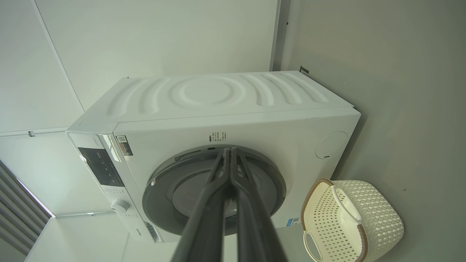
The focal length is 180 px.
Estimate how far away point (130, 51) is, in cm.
90.6
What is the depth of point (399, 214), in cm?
43.7
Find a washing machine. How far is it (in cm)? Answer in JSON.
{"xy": [151, 135], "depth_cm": 44.3}
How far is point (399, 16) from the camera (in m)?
0.407
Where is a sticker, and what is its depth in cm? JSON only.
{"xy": [122, 140], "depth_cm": 44.1}
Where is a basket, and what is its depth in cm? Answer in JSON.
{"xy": [350, 217], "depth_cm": 42.0}
